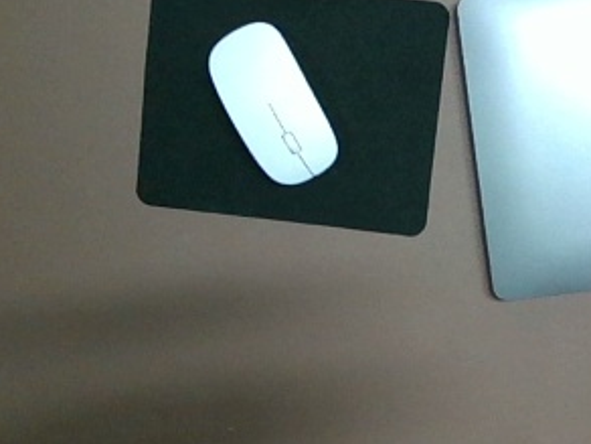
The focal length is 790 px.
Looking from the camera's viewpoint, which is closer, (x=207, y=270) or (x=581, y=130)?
(x=581, y=130)

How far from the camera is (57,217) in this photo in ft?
1.956

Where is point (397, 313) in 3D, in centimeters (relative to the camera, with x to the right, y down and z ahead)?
(7.3, 6.4, 55.4)

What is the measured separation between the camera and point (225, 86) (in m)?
0.535

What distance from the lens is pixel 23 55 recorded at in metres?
0.586

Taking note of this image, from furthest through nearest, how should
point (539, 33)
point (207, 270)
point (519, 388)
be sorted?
1. point (207, 270)
2. point (519, 388)
3. point (539, 33)

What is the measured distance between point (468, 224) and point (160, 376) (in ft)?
0.813

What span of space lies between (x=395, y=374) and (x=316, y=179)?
0.489 ft

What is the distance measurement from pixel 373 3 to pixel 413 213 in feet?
0.482

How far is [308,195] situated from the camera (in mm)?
556

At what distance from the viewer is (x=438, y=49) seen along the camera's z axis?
1.723 ft

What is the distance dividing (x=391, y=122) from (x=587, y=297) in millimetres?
183

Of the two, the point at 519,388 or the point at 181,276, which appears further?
the point at 181,276

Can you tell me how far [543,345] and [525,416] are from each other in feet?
0.175

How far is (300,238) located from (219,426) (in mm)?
151

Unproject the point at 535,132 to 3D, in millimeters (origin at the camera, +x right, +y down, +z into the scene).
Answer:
(162, -60, 513)

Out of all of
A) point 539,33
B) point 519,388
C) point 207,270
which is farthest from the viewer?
point 207,270

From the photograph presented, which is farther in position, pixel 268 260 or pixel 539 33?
pixel 268 260

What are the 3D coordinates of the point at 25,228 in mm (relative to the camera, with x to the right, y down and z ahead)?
(-188, 4, 602)

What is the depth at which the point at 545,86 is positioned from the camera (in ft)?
1.666

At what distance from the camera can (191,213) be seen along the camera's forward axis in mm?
576

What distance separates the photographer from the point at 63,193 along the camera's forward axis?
593 mm

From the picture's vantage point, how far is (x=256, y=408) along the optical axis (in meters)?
0.584
